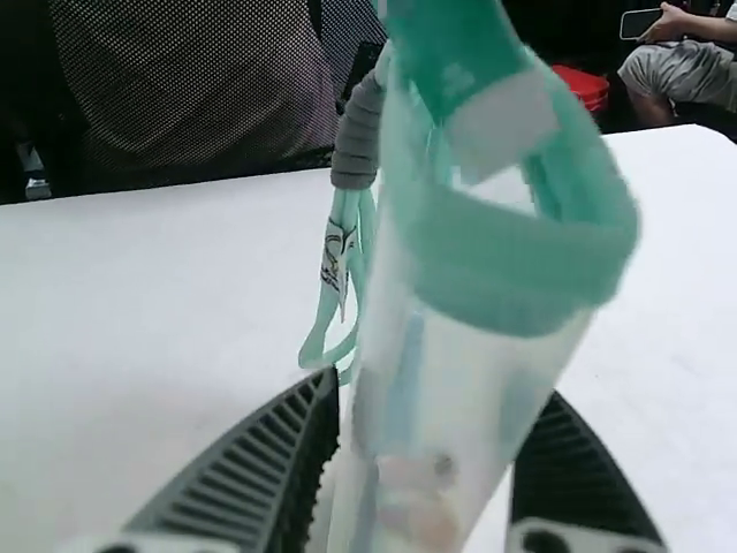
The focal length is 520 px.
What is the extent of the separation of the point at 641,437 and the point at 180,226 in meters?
0.28

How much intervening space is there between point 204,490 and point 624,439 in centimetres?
24.1

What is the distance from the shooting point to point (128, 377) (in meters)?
0.25

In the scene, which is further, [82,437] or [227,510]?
[82,437]

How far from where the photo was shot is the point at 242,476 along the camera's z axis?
0.09 m

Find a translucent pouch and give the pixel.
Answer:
(461,347)

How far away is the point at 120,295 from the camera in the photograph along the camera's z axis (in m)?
0.28

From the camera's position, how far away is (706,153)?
1.501ft

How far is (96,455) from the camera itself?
226 mm

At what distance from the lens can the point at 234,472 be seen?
0.286 ft

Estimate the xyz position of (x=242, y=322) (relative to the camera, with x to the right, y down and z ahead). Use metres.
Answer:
(-0.062, 0.029, 0.281)

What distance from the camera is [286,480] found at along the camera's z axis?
0.09 m

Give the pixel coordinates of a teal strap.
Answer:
(335, 289)

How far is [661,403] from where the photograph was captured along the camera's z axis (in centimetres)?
27.7

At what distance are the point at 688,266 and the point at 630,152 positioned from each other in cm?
12.9

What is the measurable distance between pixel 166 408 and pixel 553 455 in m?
0.20

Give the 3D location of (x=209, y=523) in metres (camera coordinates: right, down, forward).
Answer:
(-0.022, 0.037, 0.077)

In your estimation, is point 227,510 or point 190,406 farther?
point 190,406

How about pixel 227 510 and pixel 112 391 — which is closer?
pixel 227 510
